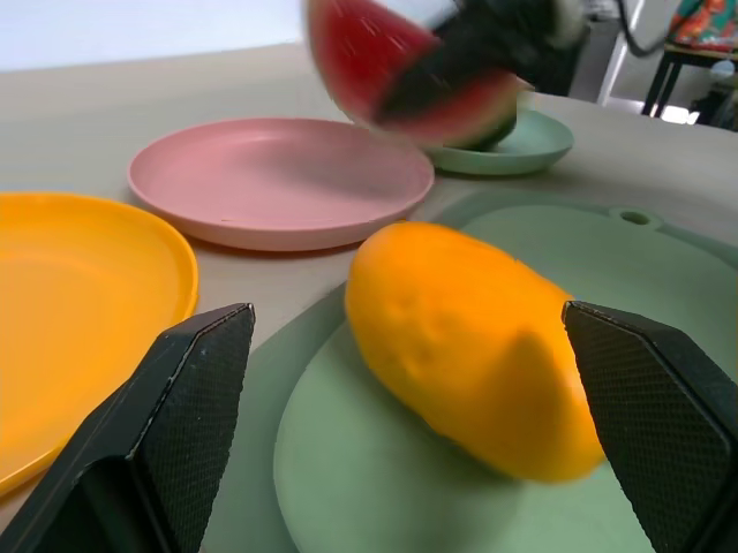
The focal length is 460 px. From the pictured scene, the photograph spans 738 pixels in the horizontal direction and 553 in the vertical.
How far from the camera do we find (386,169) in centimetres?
34.5

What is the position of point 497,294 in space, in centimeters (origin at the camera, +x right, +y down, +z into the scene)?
(3.6, 0.4, 12.8)

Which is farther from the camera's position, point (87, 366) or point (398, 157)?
point (398, 157)

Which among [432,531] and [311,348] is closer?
[432,531]

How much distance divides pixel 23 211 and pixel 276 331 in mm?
166

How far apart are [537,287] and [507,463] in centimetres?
5.0

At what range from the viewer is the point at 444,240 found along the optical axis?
0.156m

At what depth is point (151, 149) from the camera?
0.314 meters

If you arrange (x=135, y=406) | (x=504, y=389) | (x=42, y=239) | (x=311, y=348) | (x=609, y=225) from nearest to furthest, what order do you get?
(x=135, y=406) → (x=504, y=389) → (x=311, y=348) → (x=42, y=239) → (x=609, y=225)

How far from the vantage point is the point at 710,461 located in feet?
0.193

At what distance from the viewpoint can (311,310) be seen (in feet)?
0.674

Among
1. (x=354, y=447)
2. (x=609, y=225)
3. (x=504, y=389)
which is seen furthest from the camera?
(x=609, y=225)

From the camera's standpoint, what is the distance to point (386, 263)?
14.7 cm

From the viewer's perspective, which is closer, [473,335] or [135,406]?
[135,406]

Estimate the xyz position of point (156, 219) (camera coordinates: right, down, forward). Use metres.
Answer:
(-0.110, -0.031, 0.235)

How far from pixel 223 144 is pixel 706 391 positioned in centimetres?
36.4

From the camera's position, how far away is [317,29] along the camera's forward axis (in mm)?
246

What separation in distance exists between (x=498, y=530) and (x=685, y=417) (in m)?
0.078

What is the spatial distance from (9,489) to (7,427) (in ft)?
0.093

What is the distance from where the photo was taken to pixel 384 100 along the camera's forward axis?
246 mm

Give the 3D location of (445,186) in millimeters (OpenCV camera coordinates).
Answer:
(58, -70, 341)

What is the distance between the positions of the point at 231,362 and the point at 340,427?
0.070 meters

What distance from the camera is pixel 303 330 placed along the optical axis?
192 millimetres
